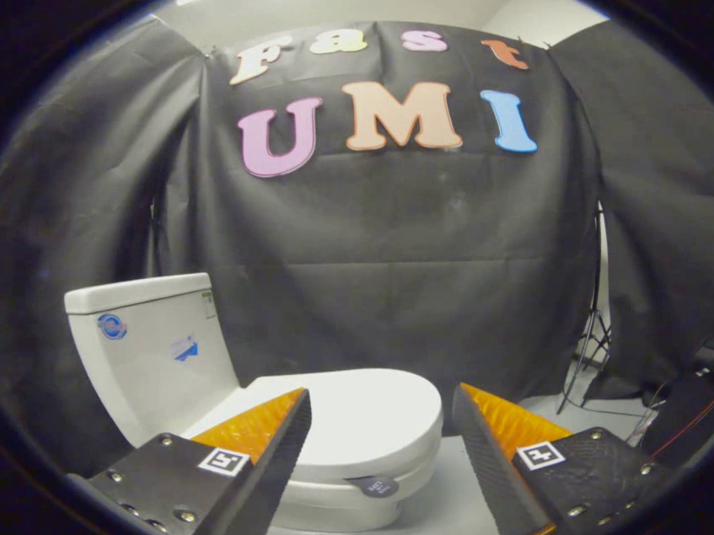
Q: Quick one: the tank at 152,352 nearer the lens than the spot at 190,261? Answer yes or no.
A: Yes.
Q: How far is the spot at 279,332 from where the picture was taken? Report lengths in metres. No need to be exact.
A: 0.86 metres.
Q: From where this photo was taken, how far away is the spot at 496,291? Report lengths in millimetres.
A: 742 millimetres.
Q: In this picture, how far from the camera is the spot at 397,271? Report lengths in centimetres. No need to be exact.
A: 80 centimetres.
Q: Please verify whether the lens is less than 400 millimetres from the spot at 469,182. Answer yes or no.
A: No.
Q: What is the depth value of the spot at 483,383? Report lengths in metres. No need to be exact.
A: 0.76 metres.
